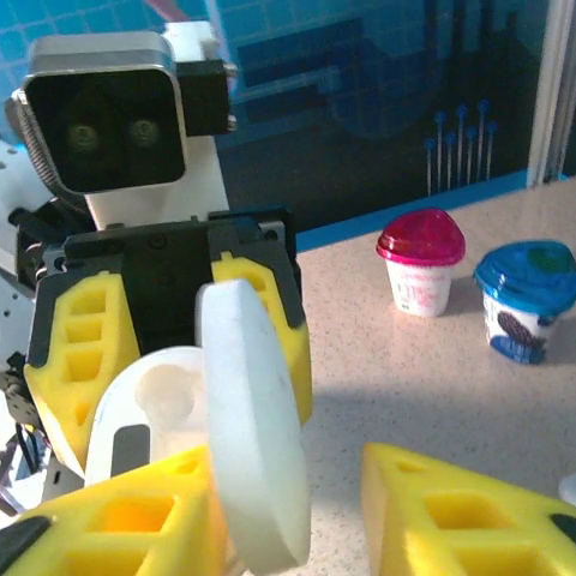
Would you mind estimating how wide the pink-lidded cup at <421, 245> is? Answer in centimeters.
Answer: 9.0 cm
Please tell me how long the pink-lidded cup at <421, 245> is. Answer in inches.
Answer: 5.0 in
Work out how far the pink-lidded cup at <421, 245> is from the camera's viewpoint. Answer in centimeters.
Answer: 53.0 cm
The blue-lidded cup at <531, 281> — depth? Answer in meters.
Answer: 0.455 m
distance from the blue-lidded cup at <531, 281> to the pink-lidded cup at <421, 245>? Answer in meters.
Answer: 0.121 m
